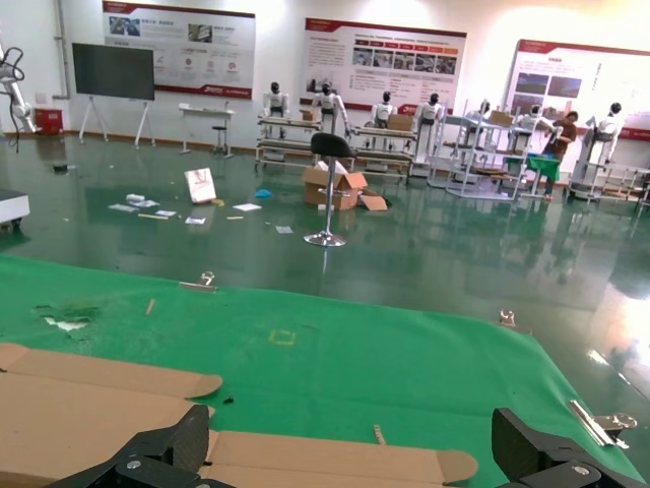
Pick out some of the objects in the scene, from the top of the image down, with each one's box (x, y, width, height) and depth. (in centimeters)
1. wall poster board: [103, 1, 152, 98], 588.8 cm
2. wall poster board: [301, 18, 165, 96], 569.8 cm
3. wall poster board: [506, 40, 144, 101], 525.9 cm
4. black flat screen display: [72, 43, 82, 58], 601.6 cm
5. humanoid robot: [264, 81, 25, 58], 601.1 cm
6. humanoid robot: [312, 82, 37, 54], 587.0 cm
7. humanoid robot: [365, 92, 32, 58], 582.8 cm
8. humanoid robot: [413, 94, 31, 70], 570.9 cm
9. humanoid robot: [590, 103, 35, 62], 523.5 cm
10. white standing desk: [179, 104, 57, 55], 611.1 cm
11. red box: [35, 109, 28, 26], 610.5 cm
12. black bar stool: [304, 132, 50, 115], 293.2 cm
13. open cardboard box: [303, 167, 64, 43], 436.4 cm
14. white paper bag: [185, 168, 31, 35], 406.8 cm
15. metal binder clip: [179, 271, 38, 22], 79.2 cm
16. open cardboard box: [0, 343, 477, 145], 41.0 cm
17. flattened brown cardboard box: [0, 344, 222, 144], 41.0 cm
18. metal binder clip: [569, 400, 69, 49], 50.2 cm
19. flattened brown cardboard box: [200, 431, 277, 57], 40.3 cm

